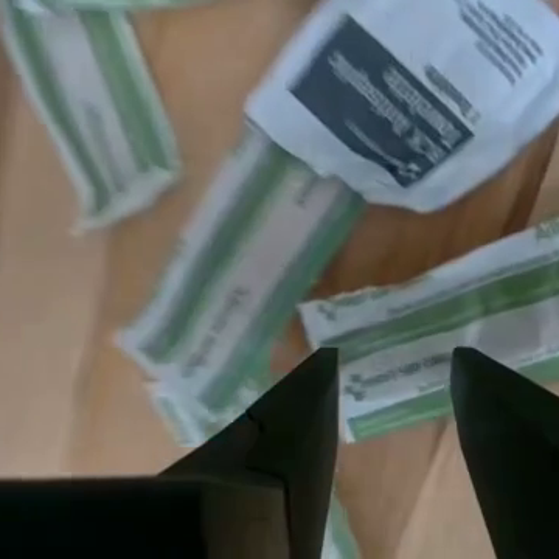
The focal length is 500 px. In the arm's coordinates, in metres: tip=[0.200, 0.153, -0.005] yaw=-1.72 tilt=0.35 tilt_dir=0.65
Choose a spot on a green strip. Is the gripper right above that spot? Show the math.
Green strip: pixel (530, 317)
Where the gripper would land: (409, 356)
Gap right in the picture ≈ 0.026 m
Gap up in the picture ≈ 0.010 m
Picture right, in the arm's axes = (cos(yaw), sin(yaw)) = (cos(-1.72), sin(-1.72)) = (-0.149, -0.989)
Picture up, in the arm's axes = (-sin(yaw), cos(yaw)) = (0.989, -0.149)
Move = gap right × picture right + gap up × picture up = 0.026 × (-0.149, -0.989) + 0.010 × (0.989, -0.149) = (0.006, -0.027) m
Goal = tip + move = (0.200, 0.153) + (0.006, -0.027) = (0.206, 0.126) m
Distance to move = √(0.006² + (-0.027)²) = 0.028 m
Lined up (within 0.02 m)? 0.028 ≥ 0.02, so no
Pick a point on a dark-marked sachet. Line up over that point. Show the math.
Dark-marked sachet: pixel (423, 95)
Where the gripper would land: (409, 356)
Gap right in the picture ≈ 0.003 m
Gap up in the picture ≈ 0.057 m
Picture right, in the arm's axes = (cos(yaw), sin(yaw)) = (cos(-1.72), sin(-1.72)) = (-0.149, -0.989)
Picture up, in the arm's axes = (-sin(yaw), cos(yaw)) = (0.989, -0.149)
Move = gap right × picture right + gap up × picture up = 0.003 × (-0.149, -0.989) + 0.057 × (0.989, -0.149) = (0.056, -0.011) m
Goal = tip + move = (0.200, 0.153) + (0.056, -0.011) = (0.256, 0.142) m
Distance to move = √(0.056² + (-0.011)²) = 0.057 m
Already lined up (within 0.02 m)? 0.057 ≥ 0.02, so no
